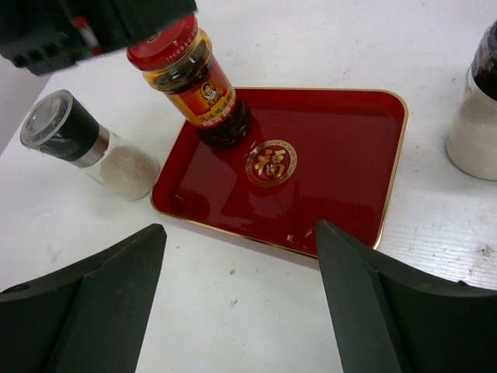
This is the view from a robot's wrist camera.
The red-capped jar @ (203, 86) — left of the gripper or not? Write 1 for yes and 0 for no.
1
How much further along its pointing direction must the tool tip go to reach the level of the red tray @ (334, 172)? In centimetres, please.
Roughly 11.4 centimetres
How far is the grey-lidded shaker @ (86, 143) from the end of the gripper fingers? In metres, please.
Roughly 0.213 metres
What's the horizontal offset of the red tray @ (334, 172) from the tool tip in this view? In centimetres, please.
8.4 centimetres right
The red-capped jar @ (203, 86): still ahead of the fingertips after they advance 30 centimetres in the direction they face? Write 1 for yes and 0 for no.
0
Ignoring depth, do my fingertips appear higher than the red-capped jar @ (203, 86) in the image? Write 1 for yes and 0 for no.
0
